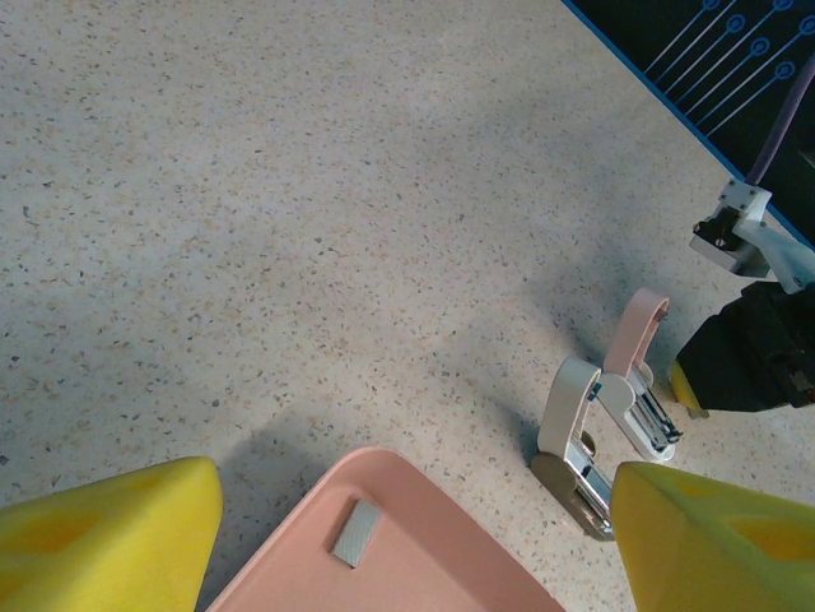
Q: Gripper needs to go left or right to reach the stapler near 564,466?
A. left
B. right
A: B
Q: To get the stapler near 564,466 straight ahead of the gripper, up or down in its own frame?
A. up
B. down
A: B
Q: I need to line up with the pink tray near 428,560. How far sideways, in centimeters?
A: 0.7 centimeters right
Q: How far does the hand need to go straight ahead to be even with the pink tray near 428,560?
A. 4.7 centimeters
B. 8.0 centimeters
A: B
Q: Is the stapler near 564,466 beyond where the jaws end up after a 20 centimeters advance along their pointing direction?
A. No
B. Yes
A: A
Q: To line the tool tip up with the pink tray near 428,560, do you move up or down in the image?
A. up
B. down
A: B
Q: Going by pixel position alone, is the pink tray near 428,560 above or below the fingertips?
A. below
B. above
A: A
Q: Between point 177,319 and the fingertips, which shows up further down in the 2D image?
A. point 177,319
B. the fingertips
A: B
